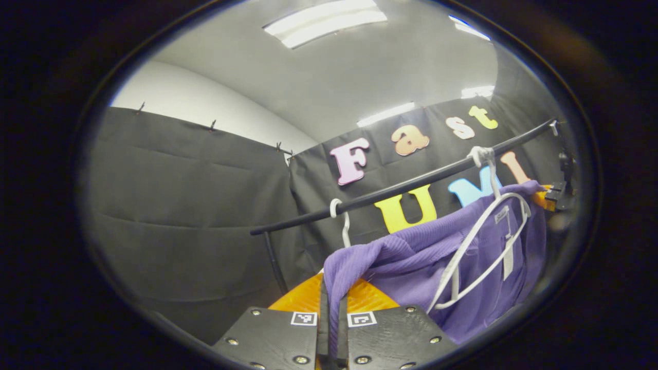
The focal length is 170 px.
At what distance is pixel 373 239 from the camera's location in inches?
32.85

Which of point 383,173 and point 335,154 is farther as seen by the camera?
point 335,154

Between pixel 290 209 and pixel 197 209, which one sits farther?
pixel 290 209

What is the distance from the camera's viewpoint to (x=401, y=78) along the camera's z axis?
5.383 ft

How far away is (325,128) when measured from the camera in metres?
2.717

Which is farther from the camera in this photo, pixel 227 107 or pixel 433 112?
pixel 227 107

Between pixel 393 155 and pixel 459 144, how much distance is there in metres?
0.465

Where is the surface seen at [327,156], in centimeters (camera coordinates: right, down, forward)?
(-0.7, -23.9, 115.5)

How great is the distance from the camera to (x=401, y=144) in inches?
37.43

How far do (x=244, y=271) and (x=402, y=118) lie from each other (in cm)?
143.2

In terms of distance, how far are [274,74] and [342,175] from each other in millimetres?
1653

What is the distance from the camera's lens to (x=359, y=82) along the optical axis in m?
1.780

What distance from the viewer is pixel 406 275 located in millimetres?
130

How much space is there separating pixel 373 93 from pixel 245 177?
2173 millimetres

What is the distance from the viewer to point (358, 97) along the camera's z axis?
6.824 feet

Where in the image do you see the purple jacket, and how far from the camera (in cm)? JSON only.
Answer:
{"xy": [411, 257], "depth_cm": 13.1}

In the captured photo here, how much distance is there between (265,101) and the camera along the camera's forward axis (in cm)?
183.0

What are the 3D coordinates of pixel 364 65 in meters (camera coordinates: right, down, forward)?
(0.437, -1.700, 1.459)

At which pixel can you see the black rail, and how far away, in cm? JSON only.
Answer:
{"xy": [401, 187], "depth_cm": 21.9}
